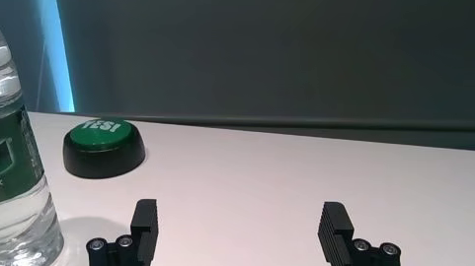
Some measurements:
Give me the depth of the green-topped button located at x=103, y=147. Answer in inches. Roughly is fine. Just the number.
=> 15
Teleop here, how wide is the green-topped button located at x=103, y=147 so I can set the jaws in inches? Roughly is fine. Just the number.
=> 3
